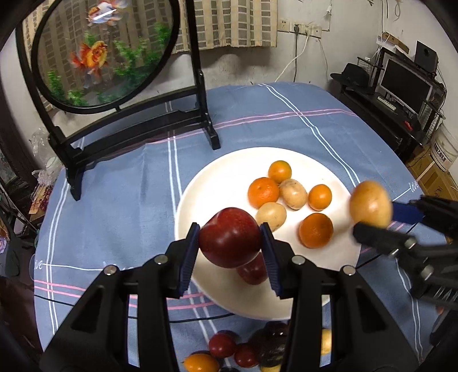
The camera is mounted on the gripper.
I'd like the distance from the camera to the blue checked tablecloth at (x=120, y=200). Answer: 27 centimetres.
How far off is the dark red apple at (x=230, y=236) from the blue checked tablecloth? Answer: 26 centimetres.
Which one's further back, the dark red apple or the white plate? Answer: The white plate.
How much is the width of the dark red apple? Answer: 4 centimetres.
